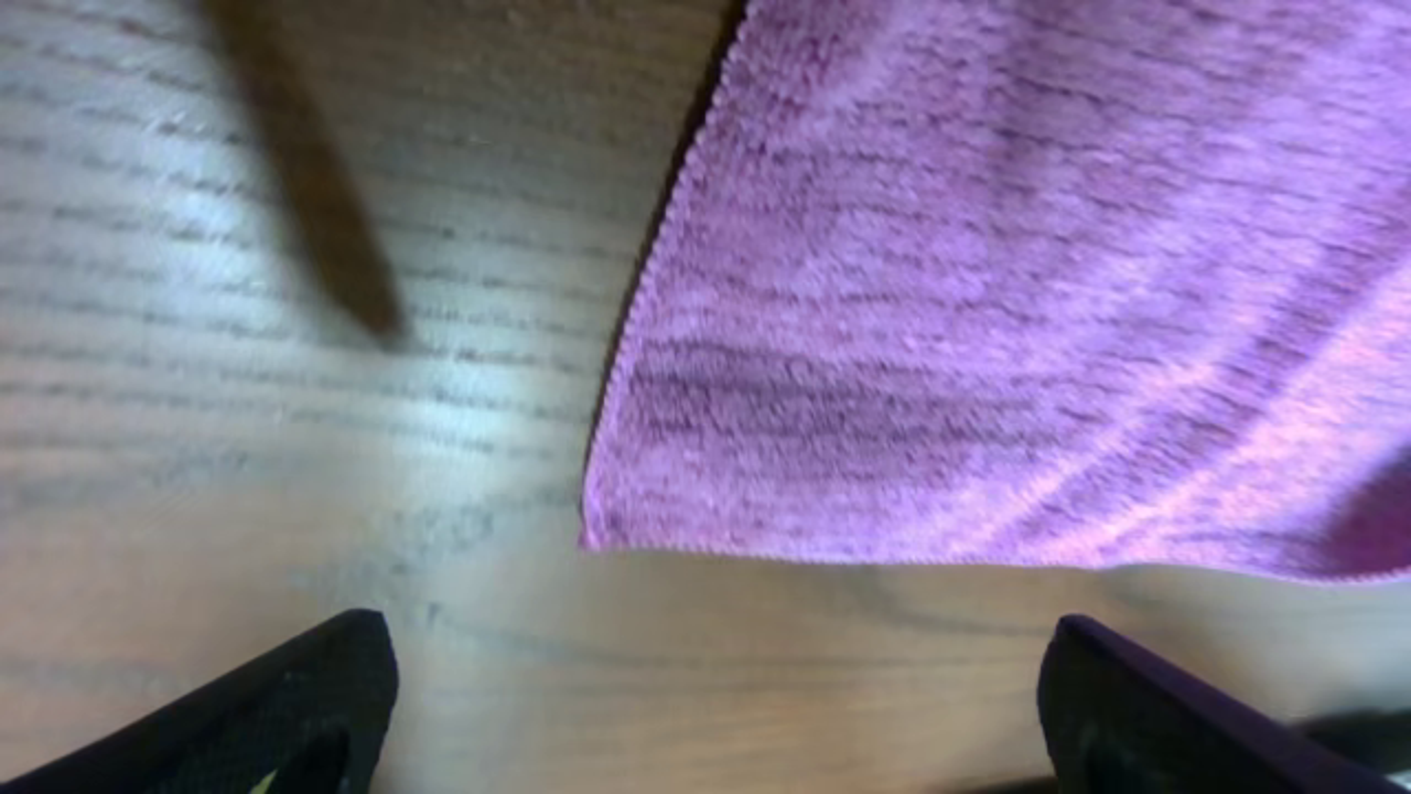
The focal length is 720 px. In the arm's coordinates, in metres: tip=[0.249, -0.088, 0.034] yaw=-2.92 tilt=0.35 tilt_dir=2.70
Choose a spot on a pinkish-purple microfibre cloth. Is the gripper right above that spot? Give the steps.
Pinkish-purple microfibre cloth: at (1017, 331)
Spot straight below the gripper: (639, 440)
Offset right in the image ≈ 0.078 m
Offset up in the image ≈ 0.008 m
Image right, in the arm's axes = (cos(yaw), sin(yaw)) = (cos(-2.92), sin(-2.92)) = (-0.976, -0.220)
Image up, in the arm's axes = (-sin(yaw), cos(yaw)) = (0.220, -0.976)
Move = offset right · image right + offset up · image up = 0.078 · (-0.976, -0.220) + 0.008 · (0.220, -0.976) = (-0.074, -0.025) m
Goal = tip + move = (0.249, -0.088) + (-0.074, -0.025) = (0.175, -0.113) m
Distance to move = √((-0.074)² + (-0.025)²) = 0.078 m
Lined up (within 0.02 m)? 0.078 ≥ 0.02, so no
